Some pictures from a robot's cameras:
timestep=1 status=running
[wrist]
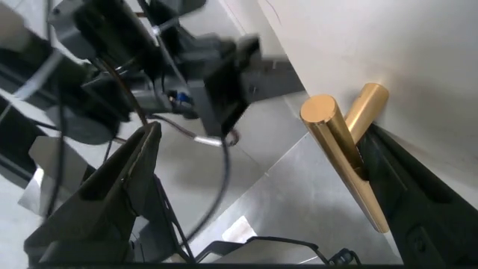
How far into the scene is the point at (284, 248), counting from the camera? 24.8in.
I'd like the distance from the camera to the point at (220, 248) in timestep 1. 28.0in.
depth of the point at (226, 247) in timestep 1 27.9in.
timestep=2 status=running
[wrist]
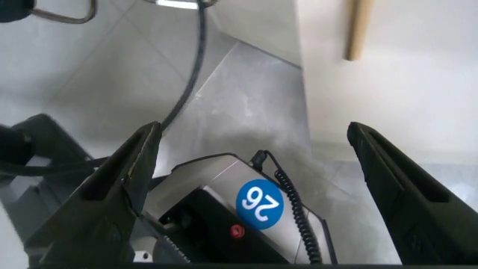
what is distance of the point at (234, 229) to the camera 23.2in.
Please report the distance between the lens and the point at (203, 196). 24.9in.
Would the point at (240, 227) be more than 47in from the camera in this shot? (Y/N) N.
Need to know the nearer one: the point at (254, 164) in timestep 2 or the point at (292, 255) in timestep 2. The point at (292, 255) in timestep 2.
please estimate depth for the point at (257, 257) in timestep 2 22.2in.
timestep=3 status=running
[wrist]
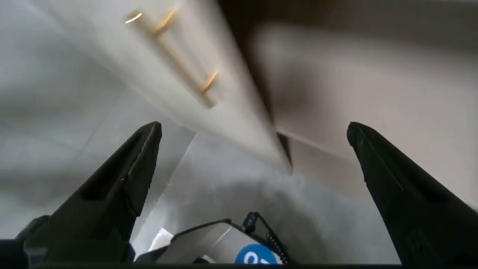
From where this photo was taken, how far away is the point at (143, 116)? 29.5in.
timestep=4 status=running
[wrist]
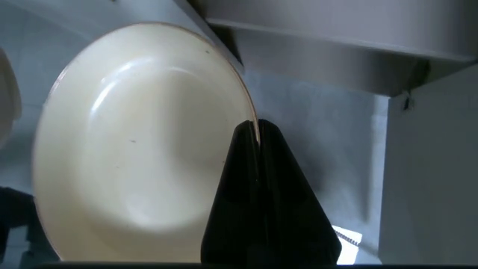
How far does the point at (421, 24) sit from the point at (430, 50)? 1.1in.
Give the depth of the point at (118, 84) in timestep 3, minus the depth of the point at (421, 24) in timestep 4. 15.2in.
